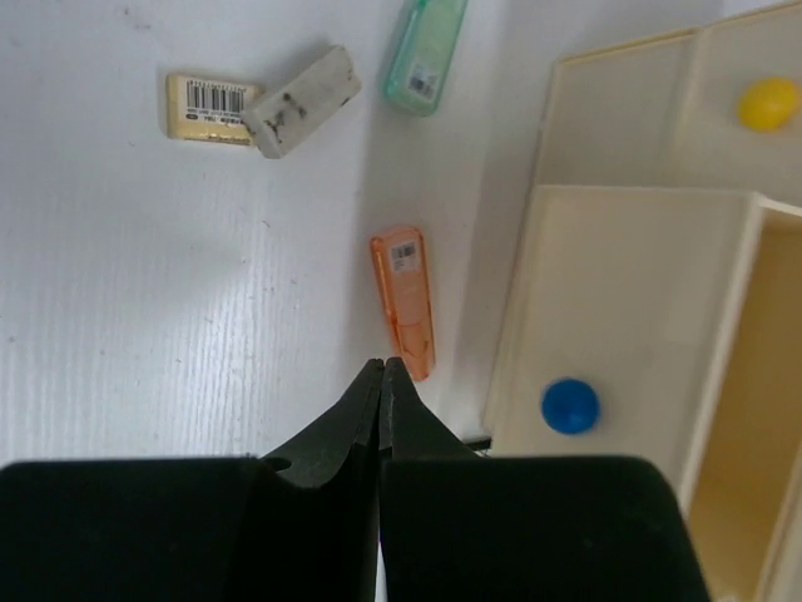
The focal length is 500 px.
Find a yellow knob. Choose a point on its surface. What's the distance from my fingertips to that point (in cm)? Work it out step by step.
Where the fingertips would meet: pixel (386, 368), depth ~ 14.9 cm
Yellow knob: pixel (770, 103), depth ~ 18.3 cm
Ahead = object depth - fingertip depth = 18.3 - 14.9 = 3.4 cm
Right of the fingertips ~ 14.2 cm
Down from the fingertips ~ -9.4 cm
Straight-line distance = sqrt(ahead**2 + right**2 + down**2) = sqrt(3.4**2 + 14.2**2 + (-9.4)**2) = 17.4 cm
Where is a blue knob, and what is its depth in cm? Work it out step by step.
Location: (569, 406)
Edge pixels: (541, 406), (598, 406)
Size in the image = 598 - 541 = 57 px
Physical size ~ 1.8 cm
Distance from the camera = focal length * physical size / size in the image = 500 * 1.8 / 57 = 15.8 cm
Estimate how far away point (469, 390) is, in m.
0.305
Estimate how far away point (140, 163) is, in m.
0.185
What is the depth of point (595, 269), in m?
0.167
